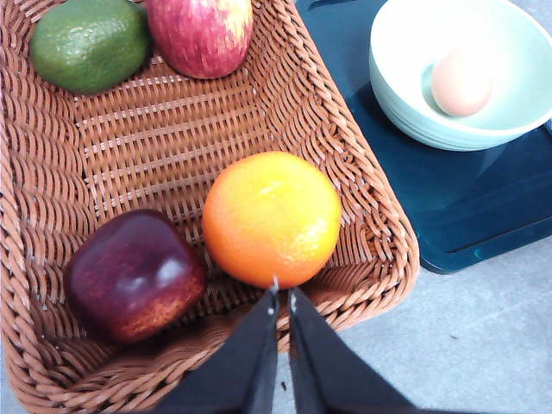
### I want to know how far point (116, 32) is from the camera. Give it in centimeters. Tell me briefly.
About 25.3 cm from the camera.

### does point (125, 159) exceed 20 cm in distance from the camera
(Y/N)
Y

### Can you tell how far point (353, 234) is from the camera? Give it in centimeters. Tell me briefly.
Looks like 22.8 cm.

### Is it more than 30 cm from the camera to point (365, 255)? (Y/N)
N

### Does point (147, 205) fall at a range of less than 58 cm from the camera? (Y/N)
Y

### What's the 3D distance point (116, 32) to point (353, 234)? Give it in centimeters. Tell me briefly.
Estimated: 19.7 cm.

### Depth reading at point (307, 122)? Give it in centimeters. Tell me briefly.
Somewhere near 25.5 cm.

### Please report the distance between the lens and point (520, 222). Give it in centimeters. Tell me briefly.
Approximately 28.8 cm.

